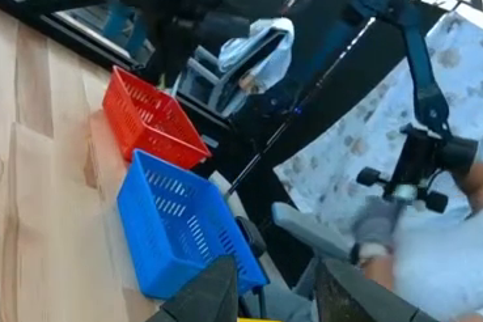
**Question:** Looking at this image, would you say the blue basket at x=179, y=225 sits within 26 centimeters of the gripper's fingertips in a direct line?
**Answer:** no

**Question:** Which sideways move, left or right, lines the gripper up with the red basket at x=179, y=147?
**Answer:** left

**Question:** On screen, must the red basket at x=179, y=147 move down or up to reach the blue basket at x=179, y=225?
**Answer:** down

